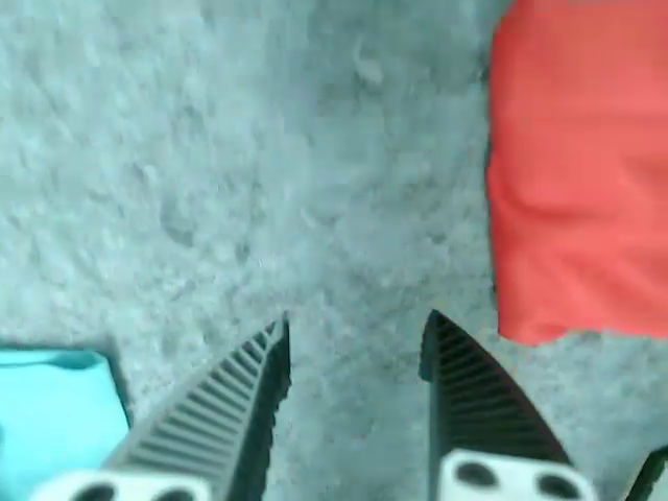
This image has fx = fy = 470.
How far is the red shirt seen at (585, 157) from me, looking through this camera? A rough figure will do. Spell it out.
one hundred seventy-five millimetres

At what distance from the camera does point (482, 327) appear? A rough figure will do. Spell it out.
two hundred seventeen millimetres

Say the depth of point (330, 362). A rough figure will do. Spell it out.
two hundred twenty-one millimetres

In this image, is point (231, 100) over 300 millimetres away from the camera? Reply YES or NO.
NO

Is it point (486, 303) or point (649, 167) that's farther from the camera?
point (486, 303)

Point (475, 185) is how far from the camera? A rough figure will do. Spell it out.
one hundred ninety-three millimetres

